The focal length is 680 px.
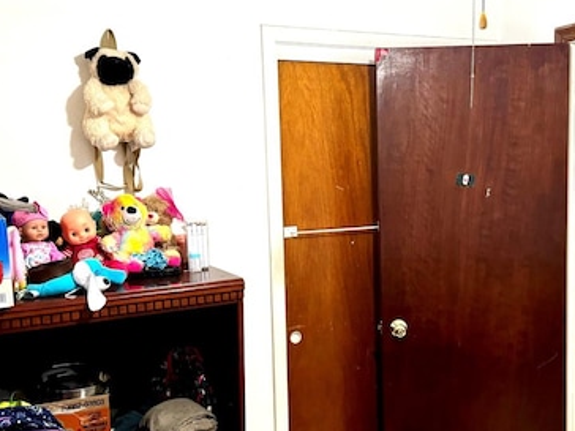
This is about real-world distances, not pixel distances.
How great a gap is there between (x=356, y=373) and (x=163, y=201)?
1153 millimetres

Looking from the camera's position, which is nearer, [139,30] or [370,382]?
[139,30]

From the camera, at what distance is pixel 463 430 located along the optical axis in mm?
2679

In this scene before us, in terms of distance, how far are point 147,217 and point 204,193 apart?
1.27 ft

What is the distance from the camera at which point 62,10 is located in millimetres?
2296

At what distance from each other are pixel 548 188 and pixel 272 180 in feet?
3.51

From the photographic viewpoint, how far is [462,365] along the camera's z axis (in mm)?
2662

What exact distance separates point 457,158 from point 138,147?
1.18 metres

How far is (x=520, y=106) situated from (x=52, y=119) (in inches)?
65.9

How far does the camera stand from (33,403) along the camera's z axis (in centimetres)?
201

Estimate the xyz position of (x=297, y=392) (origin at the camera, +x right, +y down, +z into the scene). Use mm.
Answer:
(43, 718, 2756)

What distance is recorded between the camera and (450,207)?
2.62 meters

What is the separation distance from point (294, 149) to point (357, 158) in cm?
28

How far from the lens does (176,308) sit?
1.89 m

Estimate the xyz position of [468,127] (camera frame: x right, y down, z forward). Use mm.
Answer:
(695, -339, 2593)

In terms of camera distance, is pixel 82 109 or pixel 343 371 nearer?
pixel 82 109

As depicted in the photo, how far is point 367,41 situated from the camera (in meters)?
2.74

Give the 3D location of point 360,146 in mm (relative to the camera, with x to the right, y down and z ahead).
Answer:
(306, -286, 2825)

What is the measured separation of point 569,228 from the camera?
267 centimetres

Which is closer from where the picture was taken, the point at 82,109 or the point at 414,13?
the point at 82,109

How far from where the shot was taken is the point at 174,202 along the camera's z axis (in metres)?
2.36
